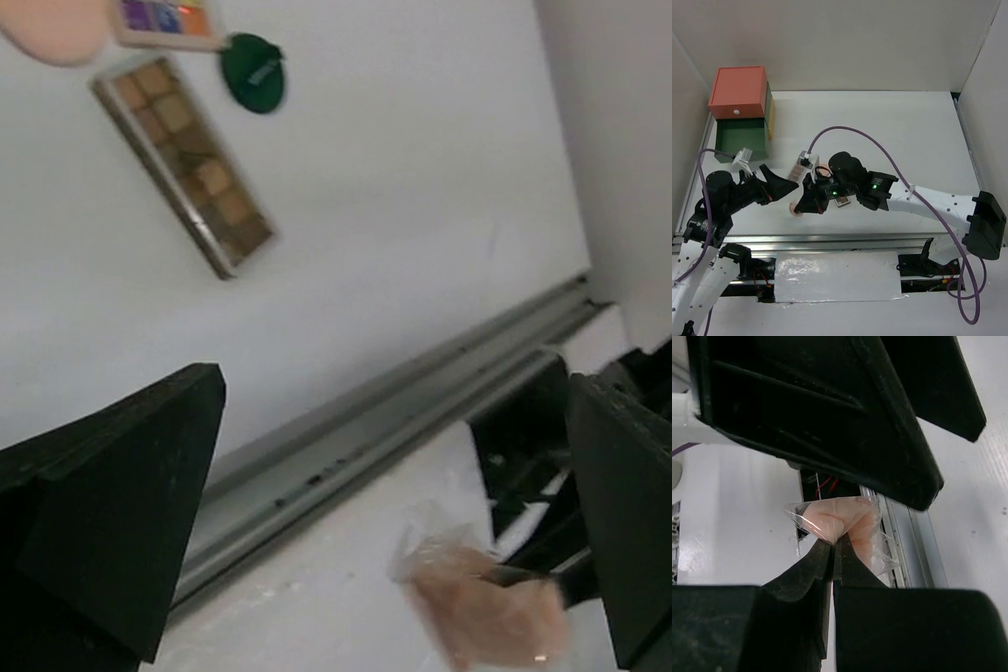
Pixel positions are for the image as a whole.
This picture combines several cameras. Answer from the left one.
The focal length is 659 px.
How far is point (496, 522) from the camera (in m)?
0.584
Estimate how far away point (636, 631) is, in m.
0.101
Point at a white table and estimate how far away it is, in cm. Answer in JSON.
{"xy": [383, 152], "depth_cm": 53.1}
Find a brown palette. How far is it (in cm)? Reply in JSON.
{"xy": [183, 164], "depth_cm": 37.3}
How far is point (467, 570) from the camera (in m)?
0.170
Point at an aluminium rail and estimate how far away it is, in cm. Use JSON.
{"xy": [366, 437], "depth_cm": 48.8}
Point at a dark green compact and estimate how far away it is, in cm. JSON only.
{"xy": [252, 73], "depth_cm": 42.0}
